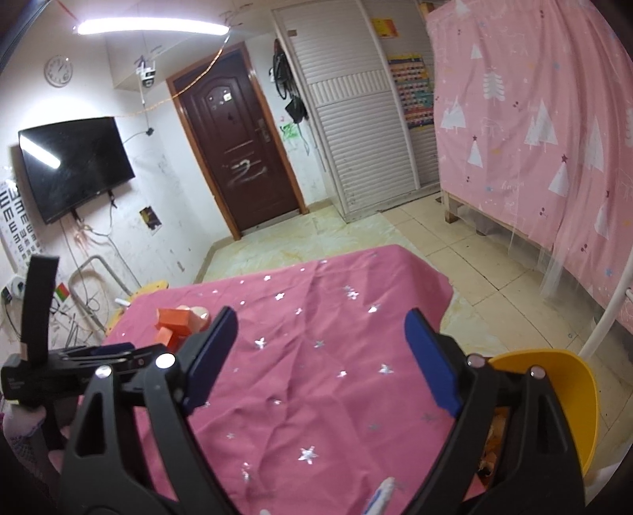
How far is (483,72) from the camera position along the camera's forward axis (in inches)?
30.99

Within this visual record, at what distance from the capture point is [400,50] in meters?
1.51

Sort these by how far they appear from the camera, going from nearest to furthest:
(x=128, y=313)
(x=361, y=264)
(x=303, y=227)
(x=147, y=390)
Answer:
1. (x=147, y=390)
2. (x=361, y=264)
3. (x=128, y=313)
4. (x=303, y=227)

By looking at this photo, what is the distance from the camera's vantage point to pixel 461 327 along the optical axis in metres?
0.93

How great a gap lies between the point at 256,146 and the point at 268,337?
249.2cm

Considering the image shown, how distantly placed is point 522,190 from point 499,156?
0.701 feet

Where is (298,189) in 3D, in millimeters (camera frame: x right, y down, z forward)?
(-235, -646, 2575)

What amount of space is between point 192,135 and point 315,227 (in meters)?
1.64

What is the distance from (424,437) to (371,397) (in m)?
0.06

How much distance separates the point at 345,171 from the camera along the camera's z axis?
194.1 cm

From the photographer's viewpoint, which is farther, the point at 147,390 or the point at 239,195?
the point at 239,195

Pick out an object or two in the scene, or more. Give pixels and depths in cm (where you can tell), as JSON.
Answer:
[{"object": "yellow bin", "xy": [577, 396]}, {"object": "wall TV", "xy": [75, 166]}, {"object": "brown door", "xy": [241, 158], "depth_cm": 237.9}, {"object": "orange boxes", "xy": [173, 323], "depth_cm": 27.0}, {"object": "white louvred cabinet", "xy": [356, 118], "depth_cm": 174.4}]

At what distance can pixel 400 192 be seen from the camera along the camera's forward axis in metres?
2.10

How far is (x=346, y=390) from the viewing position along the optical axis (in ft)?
0.57

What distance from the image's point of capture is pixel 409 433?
0.411 feet

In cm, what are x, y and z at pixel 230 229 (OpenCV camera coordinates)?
(-102.2, -22.9, 262.7)

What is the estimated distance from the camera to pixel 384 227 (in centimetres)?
189.8

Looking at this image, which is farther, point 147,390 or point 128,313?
point 128,313
